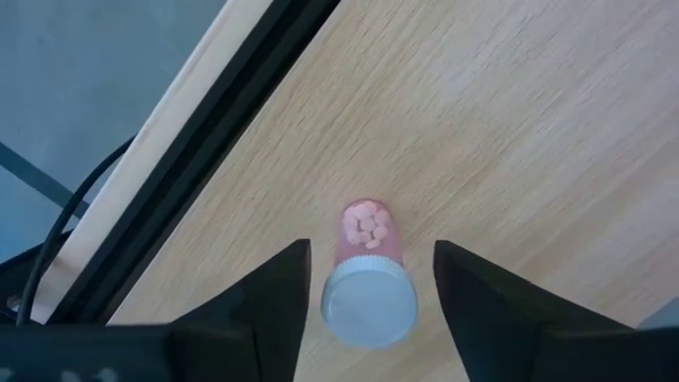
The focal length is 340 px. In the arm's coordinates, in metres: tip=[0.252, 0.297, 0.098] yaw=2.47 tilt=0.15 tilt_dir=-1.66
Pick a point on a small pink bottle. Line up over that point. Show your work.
Small pink bottle: pixel (368, 304)
Where the gripper would land: (374, 254)
Gap right in the picture ~ -0.001 m
Gap up in the picture ~ -0.006 m
Picture right, in the arm's axes = (cos(yaw), sin(yaw)) = (cos(2.47), sin(2.47)) = (-0.783, 0.622)
Picture up, in the arm's axes = (-sin(yaw), cos(yaw)) = (-0.622, -0.783)
Move = gap right * picture right + gap up * picture up = -0.001 * (-0.783, 0.622) + (-0.006) * (-0.622, -0.783) = (0.005, 0.004) m
Target = tip + move = (0.252, 0.297) + (0.005, 0.004) = (0.257, 0.301) m
Length of the move = sqrt(0.005**2 + 0.004**2) = 0.006 m
Lined up to begin with (within 0.02 m)? 0.006 < 0.02, so yes
